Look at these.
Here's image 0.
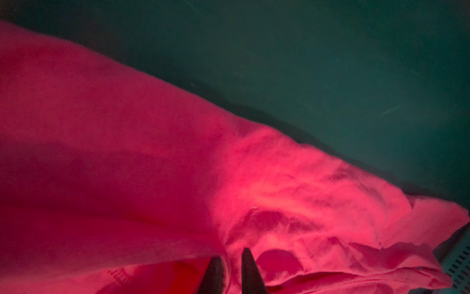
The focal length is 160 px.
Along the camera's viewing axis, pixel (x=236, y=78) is 100 mm out.
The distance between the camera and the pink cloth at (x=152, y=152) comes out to 90 mm.
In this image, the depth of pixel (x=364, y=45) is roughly 119 mm.
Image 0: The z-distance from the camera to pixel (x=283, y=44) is 101 mm.
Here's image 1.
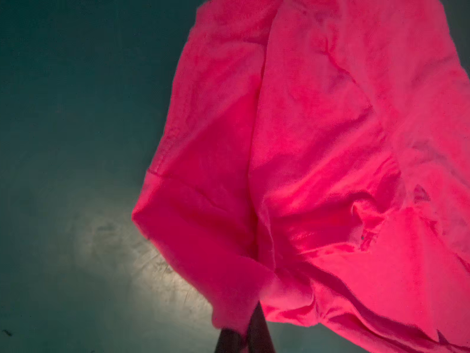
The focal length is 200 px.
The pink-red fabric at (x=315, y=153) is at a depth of 173 mm.
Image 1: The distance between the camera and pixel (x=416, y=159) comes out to 195 mm.
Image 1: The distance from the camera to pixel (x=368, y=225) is 198 mm.
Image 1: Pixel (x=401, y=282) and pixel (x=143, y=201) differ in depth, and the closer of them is pixel (x=143, y=201).
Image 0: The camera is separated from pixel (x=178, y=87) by 92 mm.
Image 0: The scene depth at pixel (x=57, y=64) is 68 mm.
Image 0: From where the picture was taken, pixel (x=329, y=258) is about 171 mm away.
